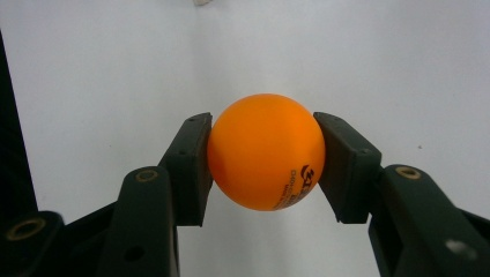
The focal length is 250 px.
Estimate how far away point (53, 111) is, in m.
0.198
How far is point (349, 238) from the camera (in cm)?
17.9
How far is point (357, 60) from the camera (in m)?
0.185
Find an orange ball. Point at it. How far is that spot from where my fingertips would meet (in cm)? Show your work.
Where the fingertips would meet: at (264, 153), depth ≈ 11.2 cm
Orange ball: at (266, 143), depth ≈ 8.2 cm
Forward = object depth - fingertip depth = 8.2 - 11.2 = -3.0 cm
Right of the fingertips ≈ -0.2 cm
Down from the fingertips ≈ -0.5 cm
Straight-line distance = √(forward² + right² + down²) = √((-3.0)² + (-0.2)² + (-0.5)²) = 3.0 cm
